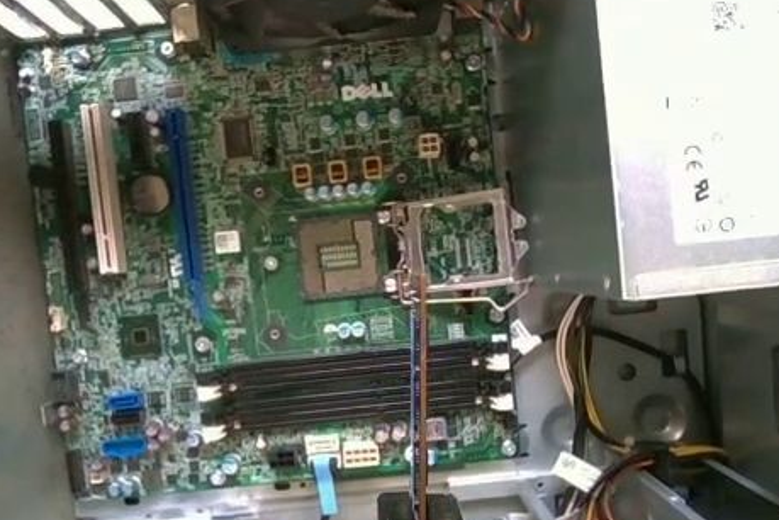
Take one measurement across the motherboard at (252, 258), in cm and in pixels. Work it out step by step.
Real size: about 24.3 cm
Edges: (46, 273), (513, 240)
Size in pixels = sqrt((513 - 46)^2 + (273 - 240)^2) = 468 px
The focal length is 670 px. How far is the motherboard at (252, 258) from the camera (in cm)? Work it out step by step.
Distance = focal length * real size / size in pixels = 670 * 24.3 / 468 = 34.8 cm
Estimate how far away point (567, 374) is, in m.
0.360
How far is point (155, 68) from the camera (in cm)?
34.8
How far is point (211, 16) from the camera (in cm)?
25.3
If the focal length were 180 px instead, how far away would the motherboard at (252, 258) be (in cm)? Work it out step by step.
Distance = focal length * real size / size in pixels = 180 * 24.3 / 468 = 9.3 cm
